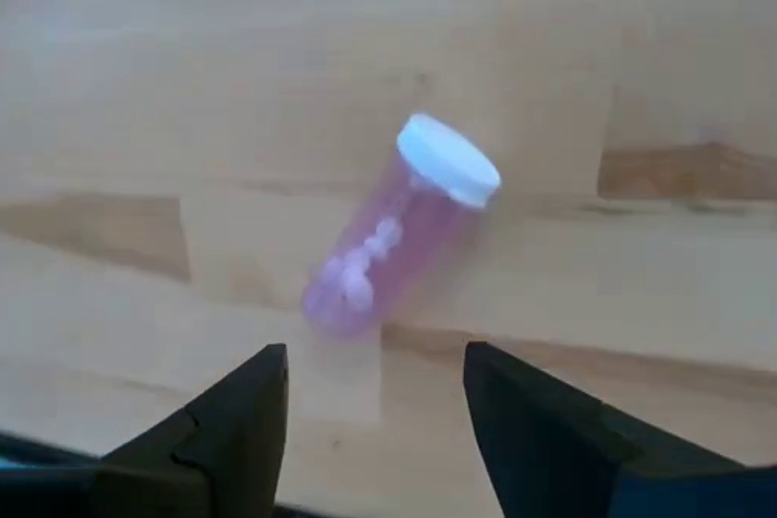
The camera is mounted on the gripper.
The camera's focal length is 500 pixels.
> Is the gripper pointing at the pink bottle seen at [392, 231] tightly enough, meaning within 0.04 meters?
yep
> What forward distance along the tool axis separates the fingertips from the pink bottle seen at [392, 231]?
Estimated 47 millimeters.
